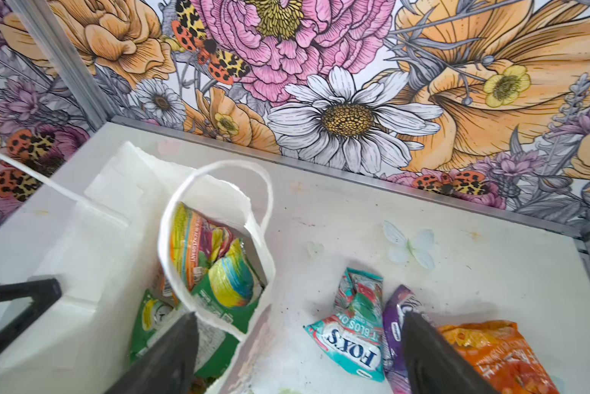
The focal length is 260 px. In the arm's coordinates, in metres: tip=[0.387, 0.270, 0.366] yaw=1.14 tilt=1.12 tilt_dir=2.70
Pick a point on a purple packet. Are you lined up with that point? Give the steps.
Purple packet: at (395, 315)
Going straight down, the gripper lands at: (288, 375)
Gap right in the image ≈ 0.161 m
Gap up in the image ≈ 0.067 m
Image right, in the arm's axes = (cos(yaw), sin(yaw)) = (cos(1.14), sin(1.14)) = (0.418, 0.909)
Image up, in the arm's axes = (-sin(yaw), cos(yaw)) = (-0.909, 0.418)
Move = gap right × image right + gap up × image up = 0.161 × (0.418, 0.909) + 0.067 × (-0.909, 0.418) = (0.006, 0.174) m
Goal = tip + move = (0.387, 0.270) + (0.006, 0.174) = (0.393, 0.444) m
Length of the move = √(0.006² + 0.174²) = 0.174 m
Lined up (within 0.02 m)? 0.174 ≥ 0.02, so no
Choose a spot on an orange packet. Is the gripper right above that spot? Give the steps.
Orange packet: at (496, 355)
Going straight down, the gripper lands at: (288, 375)
Gap right in the image ≈ 0.288 m
Gap up in the image ≈ 0.018 m
Image right, in the arm's axes = (cos(yaw), sin(yaw)) = (cos(1.14), sin(1.14)) = (0.418, 0.909)
Image up, in the arm's axes = (-sin(yaw), cos(yaw)) = (-0.909, 0.418)
Move = gap right × image right + gap up × image up = 0.288 × (0.418, 0.909) + 0.018 × (-0.909, 0.418) = (0.104, 0.269) m
Goal = tip + move = (0.387, 0.270) + (0.104, 0.269) = (0.491, 0.539) m
Length of the move = √(0.104² + 0.269²) = 0.288 m
Lined up (within 0.02 m)? 0.288 ≥ 0.02, so no
